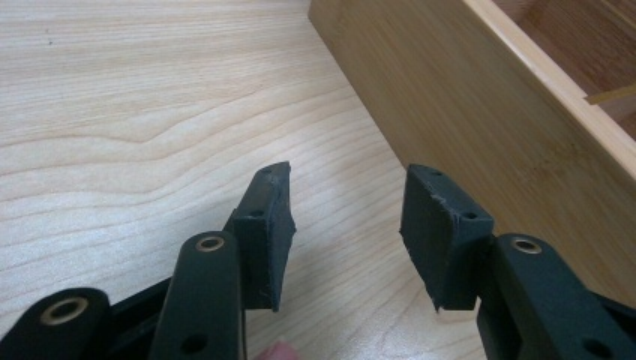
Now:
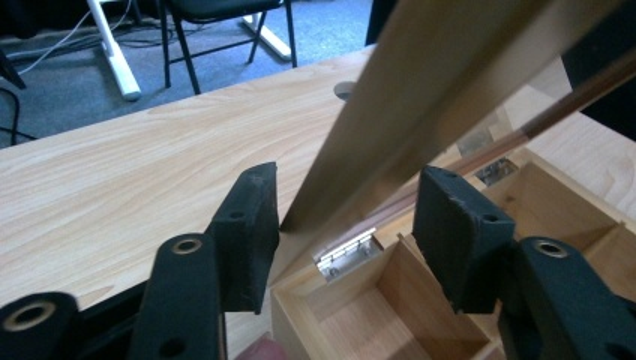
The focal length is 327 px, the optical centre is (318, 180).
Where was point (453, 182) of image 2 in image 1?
on the gripper
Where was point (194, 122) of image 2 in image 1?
out of view
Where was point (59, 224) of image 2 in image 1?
out of view
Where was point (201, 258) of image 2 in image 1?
on the gripper
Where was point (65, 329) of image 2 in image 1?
on the gripper
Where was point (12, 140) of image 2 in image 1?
out of view
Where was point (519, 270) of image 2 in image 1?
on the gripper
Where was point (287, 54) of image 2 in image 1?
out of view
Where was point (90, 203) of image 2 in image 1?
out of view
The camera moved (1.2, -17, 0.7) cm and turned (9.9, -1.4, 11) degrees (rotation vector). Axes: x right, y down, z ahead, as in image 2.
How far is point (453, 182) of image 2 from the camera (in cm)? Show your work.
Same point in image 1: it moves with the camera, so can't triangulate
Depth ~ 9.1 cm
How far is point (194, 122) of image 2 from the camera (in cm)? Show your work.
Same point in image 1: out of view, so can't triangulate
Depth ~ 36.0 cm
